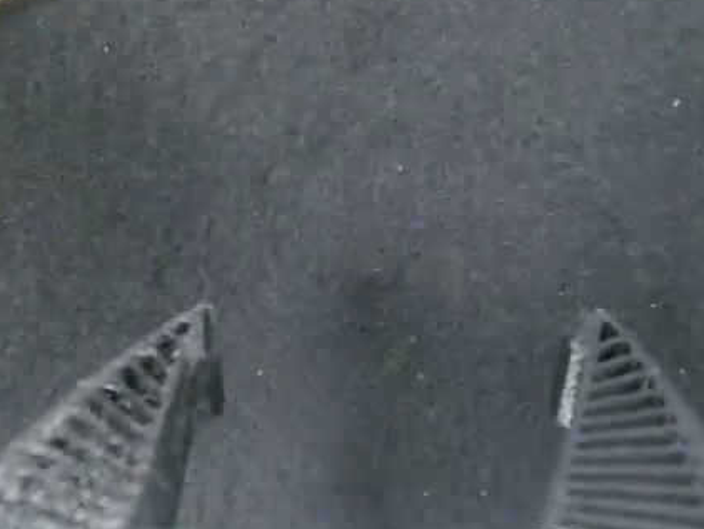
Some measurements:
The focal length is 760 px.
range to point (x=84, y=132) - 17cm
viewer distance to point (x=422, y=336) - 17cm
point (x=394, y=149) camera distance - 18cm
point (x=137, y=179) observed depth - 17cm
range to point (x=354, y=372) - 17cm
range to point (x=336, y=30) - 18cm
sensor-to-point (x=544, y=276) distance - 17cm
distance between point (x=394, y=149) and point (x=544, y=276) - 4cm
